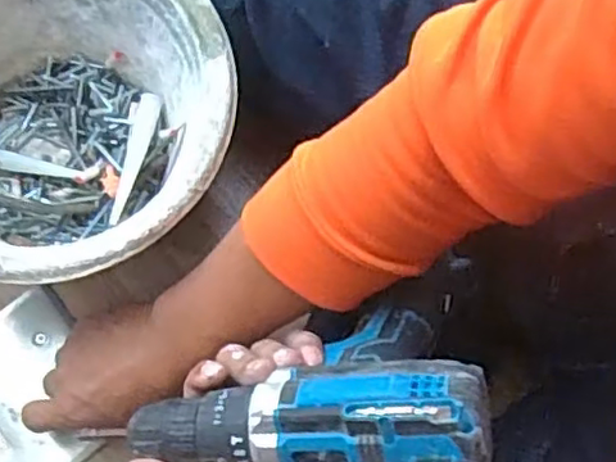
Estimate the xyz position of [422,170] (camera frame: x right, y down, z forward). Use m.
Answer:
(0.054, -0.029, 0.381)

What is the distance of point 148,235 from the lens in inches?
17.80

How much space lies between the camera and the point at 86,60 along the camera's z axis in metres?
0.597

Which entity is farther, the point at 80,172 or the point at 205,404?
the point at 80,172

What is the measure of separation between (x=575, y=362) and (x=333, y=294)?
15.6 cm

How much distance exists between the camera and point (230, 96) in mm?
482

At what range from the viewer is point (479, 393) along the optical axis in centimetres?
37.5

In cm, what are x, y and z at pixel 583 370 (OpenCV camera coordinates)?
(16.0, 8.2, 47.3)

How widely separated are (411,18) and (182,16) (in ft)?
0.477

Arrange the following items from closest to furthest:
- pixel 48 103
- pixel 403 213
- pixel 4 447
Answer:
pixel 403 213 < pixel 4 447 < pixel 48 103

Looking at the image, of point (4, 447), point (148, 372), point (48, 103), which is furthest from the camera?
point (48, 103)

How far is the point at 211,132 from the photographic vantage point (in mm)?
474

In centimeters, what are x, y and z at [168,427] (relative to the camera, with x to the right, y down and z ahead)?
(-7.6, 10.7, 41.3)

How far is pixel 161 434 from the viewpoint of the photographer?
16.25 inches

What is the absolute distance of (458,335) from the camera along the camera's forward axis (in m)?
0.491

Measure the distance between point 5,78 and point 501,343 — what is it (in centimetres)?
41.6

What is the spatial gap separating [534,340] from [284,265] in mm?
166

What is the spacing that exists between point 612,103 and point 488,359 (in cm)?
21.9

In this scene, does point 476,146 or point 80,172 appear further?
point 80,172

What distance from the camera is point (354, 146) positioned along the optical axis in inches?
15.21

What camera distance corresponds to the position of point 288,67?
0.498 meters

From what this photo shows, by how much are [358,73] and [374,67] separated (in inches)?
0.40

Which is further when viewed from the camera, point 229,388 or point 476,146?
point 229,388
